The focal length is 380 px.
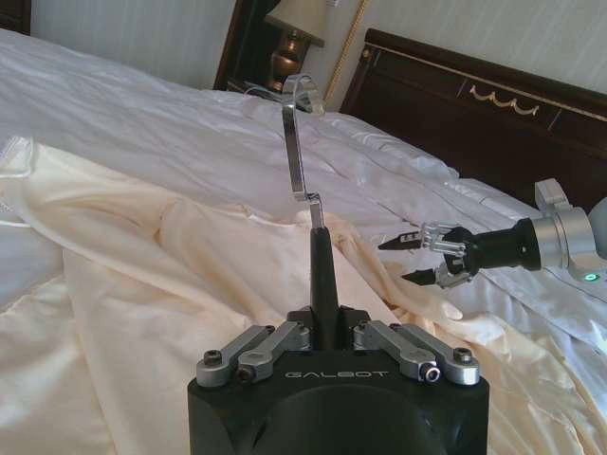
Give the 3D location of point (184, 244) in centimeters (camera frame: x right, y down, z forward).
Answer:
(-14.8, 1.4, 45.6)

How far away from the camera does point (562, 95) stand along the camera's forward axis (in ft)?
5.355

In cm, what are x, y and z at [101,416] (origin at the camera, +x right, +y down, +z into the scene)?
(-13.9, 12.5, 25.2)

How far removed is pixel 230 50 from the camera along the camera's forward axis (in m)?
3.564

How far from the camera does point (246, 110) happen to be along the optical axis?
1586 millimetres

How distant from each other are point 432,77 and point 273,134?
1.191 metres

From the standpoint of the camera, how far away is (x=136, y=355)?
295 mm

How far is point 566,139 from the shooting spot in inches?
64.21

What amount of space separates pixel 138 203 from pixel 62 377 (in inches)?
10.65

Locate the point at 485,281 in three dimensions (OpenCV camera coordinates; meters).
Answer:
(0.389, 0.105, 0.806)

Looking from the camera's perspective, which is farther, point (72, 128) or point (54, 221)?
point (72, 128)

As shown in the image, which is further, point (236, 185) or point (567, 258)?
point (236, 185)

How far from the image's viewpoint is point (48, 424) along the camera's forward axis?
23.6cm

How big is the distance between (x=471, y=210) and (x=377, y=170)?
311 mm

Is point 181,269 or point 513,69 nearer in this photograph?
point 181,269

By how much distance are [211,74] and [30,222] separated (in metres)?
3.717

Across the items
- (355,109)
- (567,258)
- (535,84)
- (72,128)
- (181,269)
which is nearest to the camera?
(181,269)

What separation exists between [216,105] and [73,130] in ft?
2.998

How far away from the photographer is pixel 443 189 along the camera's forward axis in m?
1.199

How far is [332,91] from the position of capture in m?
2.638

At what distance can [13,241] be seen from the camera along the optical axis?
383mm

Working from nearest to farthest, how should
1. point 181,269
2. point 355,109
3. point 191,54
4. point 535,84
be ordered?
point 181,269
point 535,84
point 355,109
point 191,54

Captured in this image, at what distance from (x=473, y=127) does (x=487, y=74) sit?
0.260m
